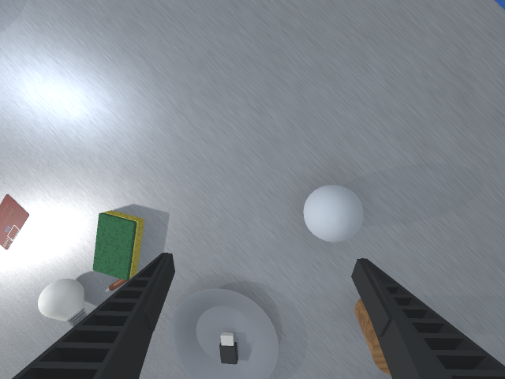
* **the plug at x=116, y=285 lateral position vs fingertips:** 22cm to the left
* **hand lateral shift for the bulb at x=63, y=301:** 28cm to the left
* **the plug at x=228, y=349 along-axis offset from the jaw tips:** 10cm
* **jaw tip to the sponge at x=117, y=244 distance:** 30cm
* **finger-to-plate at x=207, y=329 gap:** 30cm
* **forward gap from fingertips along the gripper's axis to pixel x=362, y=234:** 16cm
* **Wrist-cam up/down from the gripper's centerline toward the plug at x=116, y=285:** Down
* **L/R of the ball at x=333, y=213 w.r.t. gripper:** Right
